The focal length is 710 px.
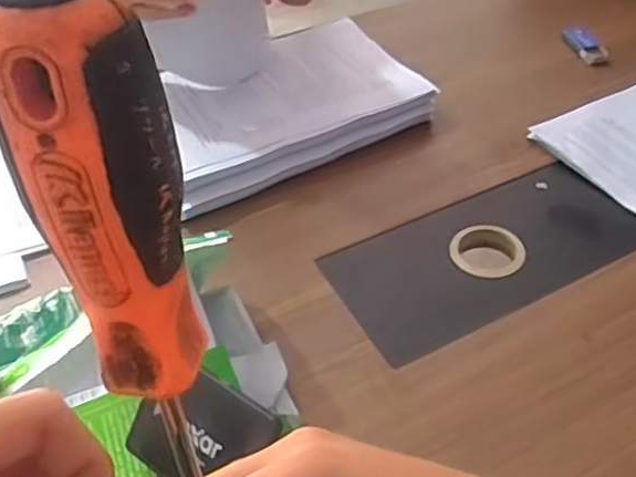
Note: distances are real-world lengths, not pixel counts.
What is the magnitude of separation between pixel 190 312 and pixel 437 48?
113.7cm

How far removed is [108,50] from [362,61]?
2.473 feet

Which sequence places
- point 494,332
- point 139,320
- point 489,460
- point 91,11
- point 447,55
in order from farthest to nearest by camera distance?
point 447,55 > point 494,332 > point 489,460 > point 139,320 > point 91,11

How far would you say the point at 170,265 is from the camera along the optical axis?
0.573 feet

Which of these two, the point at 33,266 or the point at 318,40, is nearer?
the point at 33,266

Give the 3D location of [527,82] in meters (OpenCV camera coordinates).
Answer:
(0.295, -0.220, 0.981)

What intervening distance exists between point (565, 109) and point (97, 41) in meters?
0.813

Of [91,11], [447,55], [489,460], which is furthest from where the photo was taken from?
[447,55]

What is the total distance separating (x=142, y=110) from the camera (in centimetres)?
14.8

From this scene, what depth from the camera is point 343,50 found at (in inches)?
35.07

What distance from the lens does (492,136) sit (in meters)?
0.847

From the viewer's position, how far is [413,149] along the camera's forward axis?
2.720 feet

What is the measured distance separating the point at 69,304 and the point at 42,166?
453 mm

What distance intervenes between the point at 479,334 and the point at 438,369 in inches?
2.09

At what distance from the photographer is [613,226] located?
0.698m

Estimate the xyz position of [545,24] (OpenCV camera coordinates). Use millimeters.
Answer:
(384, -360, 1166)

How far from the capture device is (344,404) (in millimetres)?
559

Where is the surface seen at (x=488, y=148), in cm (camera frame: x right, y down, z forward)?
(19.9, -10.5, 81.8)

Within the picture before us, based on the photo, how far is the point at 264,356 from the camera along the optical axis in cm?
57.9

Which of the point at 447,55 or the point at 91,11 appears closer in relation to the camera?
the point at 91,11

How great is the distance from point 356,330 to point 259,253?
13.3 centimetres

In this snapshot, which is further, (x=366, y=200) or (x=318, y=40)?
(x=318, y=40)

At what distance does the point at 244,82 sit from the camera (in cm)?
85.4
